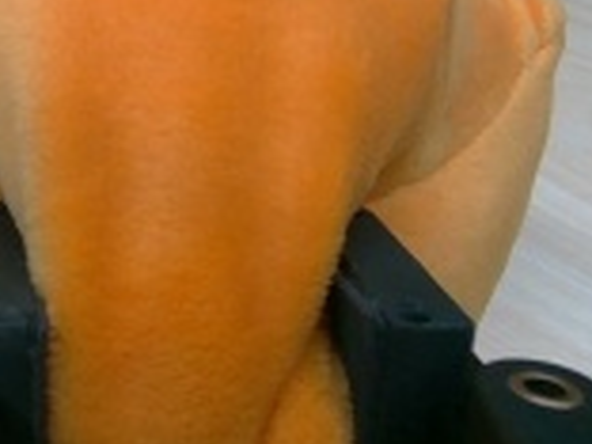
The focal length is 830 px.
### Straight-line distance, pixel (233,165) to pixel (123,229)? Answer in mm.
about 11 mm

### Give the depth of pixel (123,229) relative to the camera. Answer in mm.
about 68 mm

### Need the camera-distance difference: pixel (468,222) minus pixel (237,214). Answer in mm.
about 33 mm

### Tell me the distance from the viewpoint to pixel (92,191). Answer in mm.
about 68 mm

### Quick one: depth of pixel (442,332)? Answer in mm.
about 74 mm

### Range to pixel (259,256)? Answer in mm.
about 72 mm

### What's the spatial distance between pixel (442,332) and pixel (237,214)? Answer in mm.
about 20 mm

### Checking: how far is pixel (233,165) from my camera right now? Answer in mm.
about 71 mm

